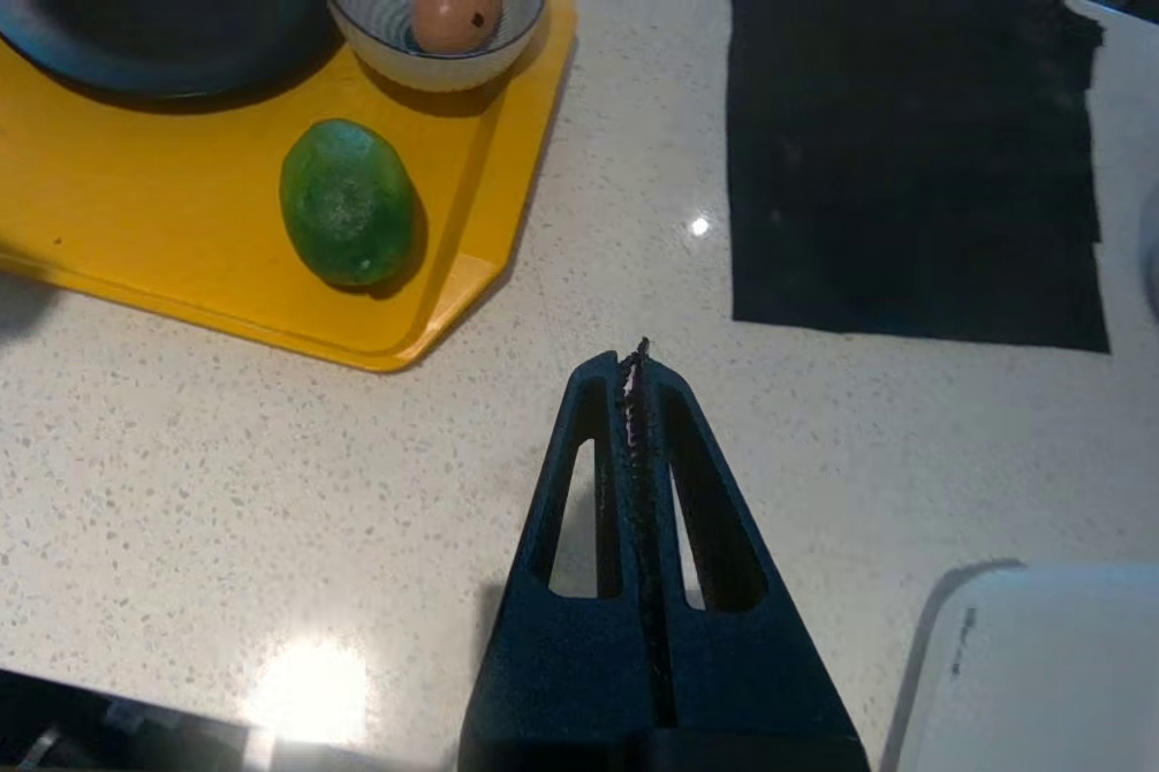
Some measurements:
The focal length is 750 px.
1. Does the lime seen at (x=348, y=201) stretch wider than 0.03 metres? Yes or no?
Yes.
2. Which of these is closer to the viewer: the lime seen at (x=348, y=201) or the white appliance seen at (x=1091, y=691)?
white appliance
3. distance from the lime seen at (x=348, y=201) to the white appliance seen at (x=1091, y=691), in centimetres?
35.3
